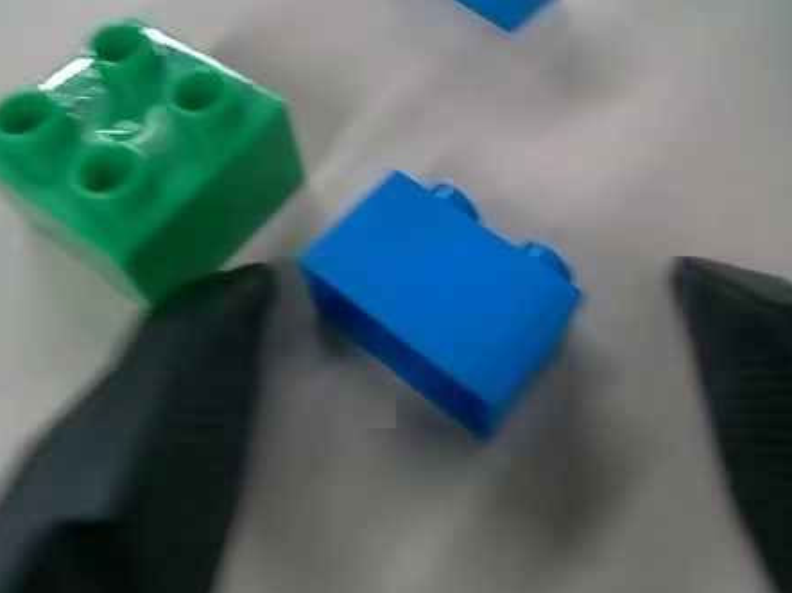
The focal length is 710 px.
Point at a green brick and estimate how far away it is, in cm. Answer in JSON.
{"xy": [131, 176], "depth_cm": 9.2}
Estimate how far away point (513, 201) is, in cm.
11.5
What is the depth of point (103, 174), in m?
0.09
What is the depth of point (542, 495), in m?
0.09
